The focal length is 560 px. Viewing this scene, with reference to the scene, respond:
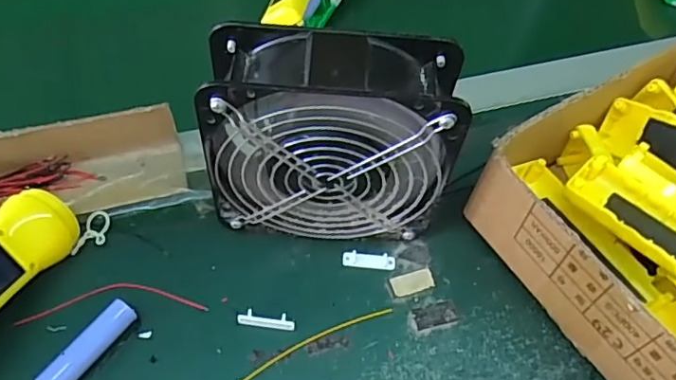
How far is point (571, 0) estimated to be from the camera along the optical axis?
1075 millimetres

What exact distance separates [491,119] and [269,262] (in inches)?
9.29

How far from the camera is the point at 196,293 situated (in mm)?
386

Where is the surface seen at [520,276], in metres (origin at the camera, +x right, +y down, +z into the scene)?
(0.126, 0.060, 0.395)

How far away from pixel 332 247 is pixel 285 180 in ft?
0.271

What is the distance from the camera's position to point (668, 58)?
1.446ft

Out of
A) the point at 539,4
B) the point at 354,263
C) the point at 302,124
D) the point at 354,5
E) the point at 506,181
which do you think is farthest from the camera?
the point at 539,4

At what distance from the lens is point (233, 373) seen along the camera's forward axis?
0.357m

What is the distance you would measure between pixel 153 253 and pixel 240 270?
0.065m

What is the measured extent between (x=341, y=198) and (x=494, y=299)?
0.436ft

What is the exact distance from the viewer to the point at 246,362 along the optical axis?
0.362 metres

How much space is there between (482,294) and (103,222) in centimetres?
27.8

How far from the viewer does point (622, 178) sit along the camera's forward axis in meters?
0.378

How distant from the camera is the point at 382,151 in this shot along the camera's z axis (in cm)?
32.4

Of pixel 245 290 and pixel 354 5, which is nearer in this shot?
pixel 245 290

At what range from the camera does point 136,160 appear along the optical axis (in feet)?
1.440

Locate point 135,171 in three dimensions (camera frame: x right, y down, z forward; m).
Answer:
(-0.157, -0.015, 0.435)

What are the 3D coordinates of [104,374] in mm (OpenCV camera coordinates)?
(-145, 115, 349)

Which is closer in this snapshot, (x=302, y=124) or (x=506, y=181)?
(x=302, y=124)

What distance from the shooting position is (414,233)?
16.08 inches

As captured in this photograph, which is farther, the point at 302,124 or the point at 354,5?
the point at 354,5

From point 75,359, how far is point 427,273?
23.5 cm

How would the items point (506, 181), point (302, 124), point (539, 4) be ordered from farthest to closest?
point (539, 4)
point (506, 181)
point (302, 124)
